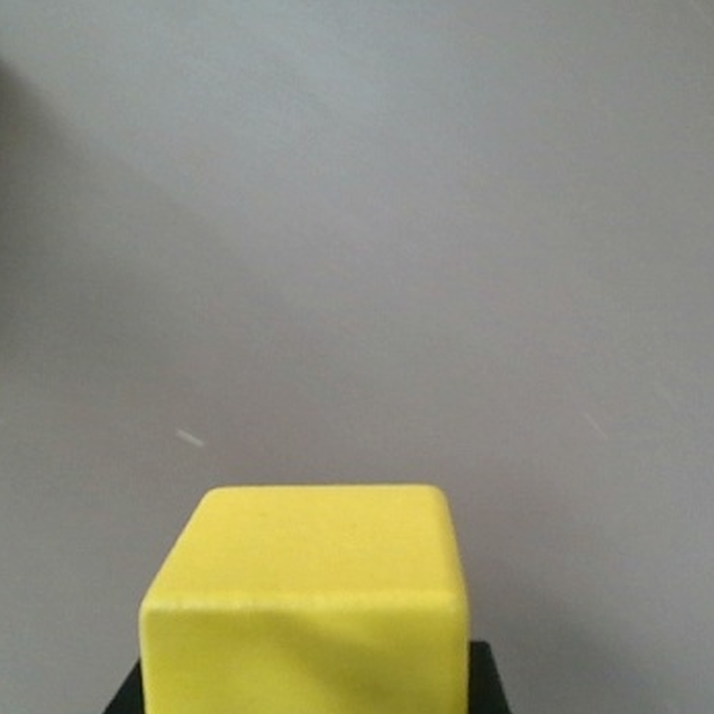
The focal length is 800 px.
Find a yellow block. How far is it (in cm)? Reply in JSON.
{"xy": [306, 618], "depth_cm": 12.4}
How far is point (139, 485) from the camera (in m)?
0.39
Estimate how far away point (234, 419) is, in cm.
38.7
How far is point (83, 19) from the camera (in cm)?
37.5
